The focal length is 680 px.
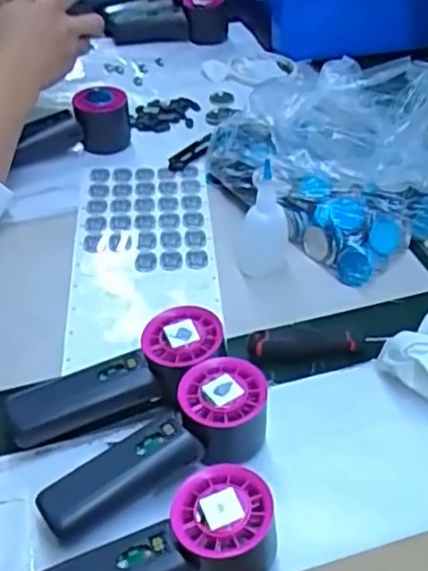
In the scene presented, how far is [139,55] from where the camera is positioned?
0.962 m

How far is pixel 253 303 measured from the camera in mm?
588

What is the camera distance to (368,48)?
102.3 centimetres

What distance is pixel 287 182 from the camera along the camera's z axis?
65.0 centimetres

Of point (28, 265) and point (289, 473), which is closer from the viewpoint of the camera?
point (289, 473)

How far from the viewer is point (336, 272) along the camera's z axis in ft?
1.976

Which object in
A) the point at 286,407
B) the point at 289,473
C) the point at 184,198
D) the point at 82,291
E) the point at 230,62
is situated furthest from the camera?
the point at 230,62

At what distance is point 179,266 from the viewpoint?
0.616m

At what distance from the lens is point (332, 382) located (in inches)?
19.88

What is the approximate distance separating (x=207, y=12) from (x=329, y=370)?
636 millimetres

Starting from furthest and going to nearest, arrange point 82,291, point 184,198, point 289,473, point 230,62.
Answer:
point 230,62 → point 184,198 → point 82,291 → point 289,473

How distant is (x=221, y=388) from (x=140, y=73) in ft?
1.999

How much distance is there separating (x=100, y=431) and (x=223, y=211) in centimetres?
28.5

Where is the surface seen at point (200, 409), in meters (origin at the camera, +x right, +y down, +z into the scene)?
(-0.008, 0.079, 0.423)

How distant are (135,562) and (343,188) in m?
0.390

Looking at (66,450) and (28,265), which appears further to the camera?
(28,265)

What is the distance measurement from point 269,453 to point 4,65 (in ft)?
1.617

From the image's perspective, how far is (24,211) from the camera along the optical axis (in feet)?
2.242

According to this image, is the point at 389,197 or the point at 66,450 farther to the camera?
the point at 389,197

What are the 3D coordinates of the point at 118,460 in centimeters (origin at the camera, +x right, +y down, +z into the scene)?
(-5.9, 10.9, 41.5)

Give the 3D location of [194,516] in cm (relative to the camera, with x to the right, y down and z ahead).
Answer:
(-1.1, 12.9, 36.9)

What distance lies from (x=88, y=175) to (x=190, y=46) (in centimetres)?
33.8

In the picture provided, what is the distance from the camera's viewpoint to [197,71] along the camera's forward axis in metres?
0.918
